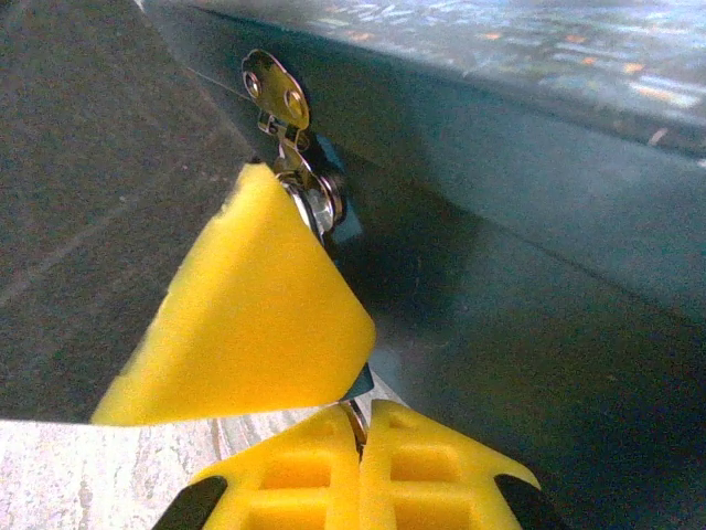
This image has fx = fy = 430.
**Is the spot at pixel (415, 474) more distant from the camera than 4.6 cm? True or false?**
True.

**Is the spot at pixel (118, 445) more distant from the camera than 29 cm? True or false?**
False.

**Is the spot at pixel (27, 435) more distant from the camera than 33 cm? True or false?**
False.

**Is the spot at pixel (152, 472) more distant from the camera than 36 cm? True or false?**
False.

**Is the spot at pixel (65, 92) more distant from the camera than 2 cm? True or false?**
True.

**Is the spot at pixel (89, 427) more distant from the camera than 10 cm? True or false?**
True.

